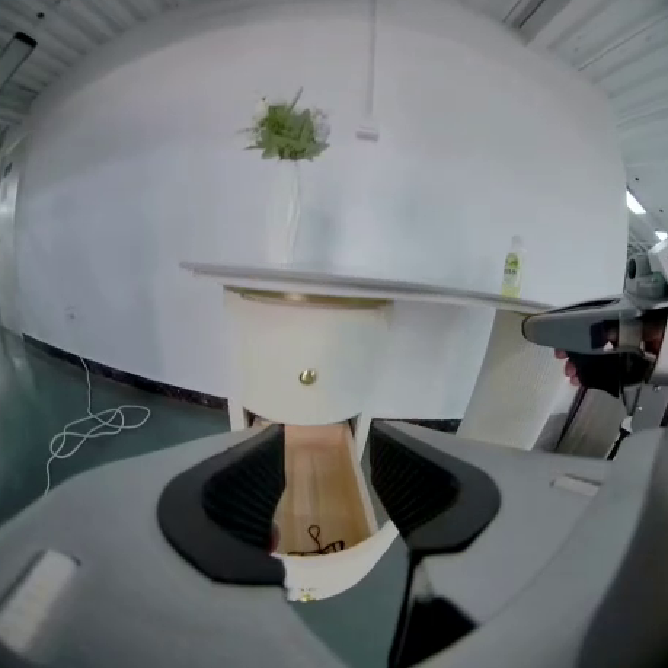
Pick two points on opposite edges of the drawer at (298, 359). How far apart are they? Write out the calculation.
Physical size ≈ 26.0 cm
Opposite edges: (237, 355), (375, 365)
Size in pixels = sqrt((375 - 237)^2 + (365 - 355)^2) = 138 px
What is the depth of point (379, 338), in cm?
41.1
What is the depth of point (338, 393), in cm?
39.2
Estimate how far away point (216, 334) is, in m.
0.942
